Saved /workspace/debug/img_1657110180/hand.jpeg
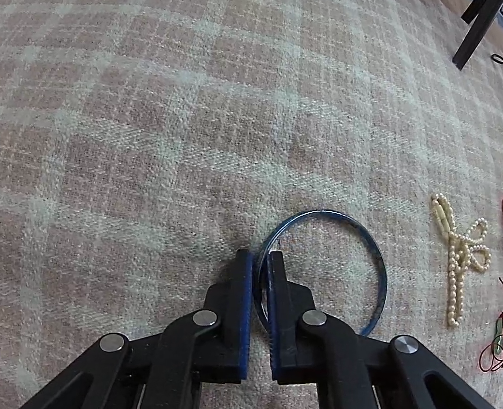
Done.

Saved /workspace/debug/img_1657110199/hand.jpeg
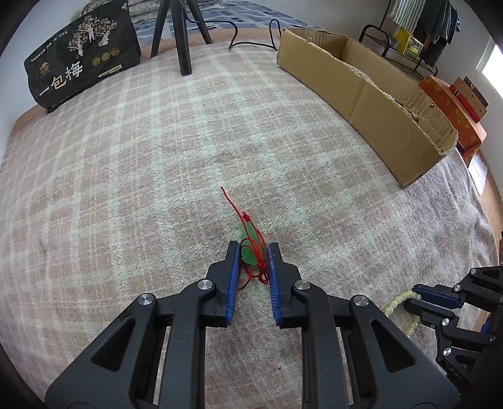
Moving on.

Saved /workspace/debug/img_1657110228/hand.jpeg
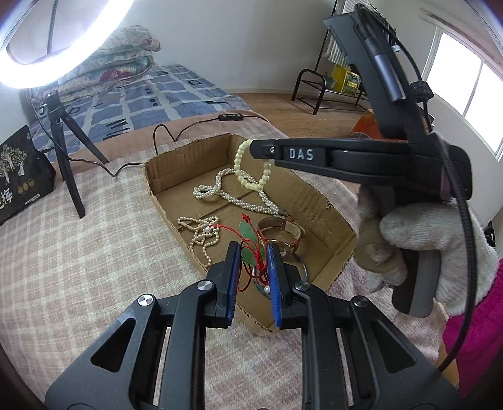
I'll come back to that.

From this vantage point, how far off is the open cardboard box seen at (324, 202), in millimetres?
254 millimetres.
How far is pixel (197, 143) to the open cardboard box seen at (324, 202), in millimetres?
209 millimetres.
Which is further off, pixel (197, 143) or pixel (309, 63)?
Pixel (309, 63).
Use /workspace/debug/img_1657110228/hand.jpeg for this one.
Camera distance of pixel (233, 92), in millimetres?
1622 millimetres.
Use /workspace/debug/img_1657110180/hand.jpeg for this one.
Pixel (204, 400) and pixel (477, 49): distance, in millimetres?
424 millimetres.
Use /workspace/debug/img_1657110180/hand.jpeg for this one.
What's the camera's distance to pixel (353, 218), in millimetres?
143 millimetres.
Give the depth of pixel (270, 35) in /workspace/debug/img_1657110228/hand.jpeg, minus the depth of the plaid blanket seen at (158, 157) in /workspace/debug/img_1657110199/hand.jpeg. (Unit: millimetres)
1146 millimetres.
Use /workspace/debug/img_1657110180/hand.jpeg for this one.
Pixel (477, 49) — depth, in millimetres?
247 millimetres.
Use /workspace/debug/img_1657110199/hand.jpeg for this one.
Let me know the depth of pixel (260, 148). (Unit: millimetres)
166 millimetres.
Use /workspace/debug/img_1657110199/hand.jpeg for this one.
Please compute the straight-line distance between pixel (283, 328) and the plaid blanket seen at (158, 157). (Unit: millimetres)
168 millimetres.
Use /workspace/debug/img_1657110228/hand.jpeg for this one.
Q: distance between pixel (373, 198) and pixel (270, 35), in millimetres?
1920 millimetres.
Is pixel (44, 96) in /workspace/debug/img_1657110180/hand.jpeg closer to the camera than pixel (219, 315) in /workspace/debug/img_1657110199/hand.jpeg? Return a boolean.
False
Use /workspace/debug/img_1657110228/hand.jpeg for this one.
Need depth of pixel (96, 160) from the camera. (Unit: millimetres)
306 millimetres.
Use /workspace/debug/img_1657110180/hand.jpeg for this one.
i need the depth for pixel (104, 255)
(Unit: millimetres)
110 millimetres.
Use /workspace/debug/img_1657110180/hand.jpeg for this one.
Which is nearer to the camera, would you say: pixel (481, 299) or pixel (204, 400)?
Pixel (204, 400).
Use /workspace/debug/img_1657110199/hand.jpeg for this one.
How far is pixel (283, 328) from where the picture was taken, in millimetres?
105 millimetres.
